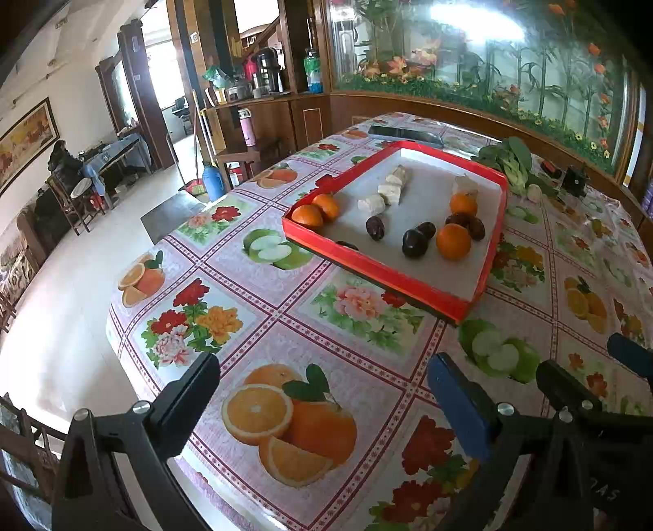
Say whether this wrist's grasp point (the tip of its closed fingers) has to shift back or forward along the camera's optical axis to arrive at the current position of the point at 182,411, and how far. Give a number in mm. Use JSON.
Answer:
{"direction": "back", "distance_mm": 62}

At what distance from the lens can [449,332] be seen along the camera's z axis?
0.601ft

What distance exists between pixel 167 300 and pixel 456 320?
0.887 ft

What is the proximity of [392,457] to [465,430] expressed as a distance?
0.08m

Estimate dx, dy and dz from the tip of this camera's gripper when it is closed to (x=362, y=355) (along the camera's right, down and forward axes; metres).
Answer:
(0.030, 0.020, 0.047)

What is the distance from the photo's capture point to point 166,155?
2.71m

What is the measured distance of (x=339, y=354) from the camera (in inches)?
7.06

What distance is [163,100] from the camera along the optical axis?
2.68m

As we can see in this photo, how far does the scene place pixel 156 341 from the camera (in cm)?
19.0

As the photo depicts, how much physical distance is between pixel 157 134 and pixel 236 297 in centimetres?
373.3

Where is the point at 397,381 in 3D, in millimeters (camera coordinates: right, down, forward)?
(53, 70, 161)

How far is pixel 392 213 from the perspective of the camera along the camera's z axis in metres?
0.28

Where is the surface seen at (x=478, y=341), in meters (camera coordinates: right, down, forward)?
(0.128, 0.049, 0.173)

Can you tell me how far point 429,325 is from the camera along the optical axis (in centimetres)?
18.9

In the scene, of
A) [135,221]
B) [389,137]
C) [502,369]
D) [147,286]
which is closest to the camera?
[502,369]

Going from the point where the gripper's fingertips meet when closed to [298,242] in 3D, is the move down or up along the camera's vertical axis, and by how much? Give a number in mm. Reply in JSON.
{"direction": "up", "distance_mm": 75}

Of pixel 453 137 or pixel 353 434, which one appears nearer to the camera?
pixel 353 434

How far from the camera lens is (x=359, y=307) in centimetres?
20.8

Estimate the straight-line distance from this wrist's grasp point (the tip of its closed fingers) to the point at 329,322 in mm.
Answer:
69

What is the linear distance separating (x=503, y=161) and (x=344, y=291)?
39.4cm

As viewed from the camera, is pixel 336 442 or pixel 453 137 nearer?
pixel 336 442

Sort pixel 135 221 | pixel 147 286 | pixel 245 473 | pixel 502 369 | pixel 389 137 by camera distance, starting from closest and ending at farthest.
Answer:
pixel 245 473
pixel 502 369
pixel 147 286
pixel 389 137
pixel 135 221

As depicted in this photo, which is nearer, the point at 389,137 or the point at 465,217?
the point at 465,217

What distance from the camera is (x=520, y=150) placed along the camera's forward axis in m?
0.33

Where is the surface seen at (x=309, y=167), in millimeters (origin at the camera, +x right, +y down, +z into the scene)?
(-21, -184, 376)

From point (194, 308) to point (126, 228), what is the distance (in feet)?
8.16

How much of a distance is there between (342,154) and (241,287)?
1.040 feet
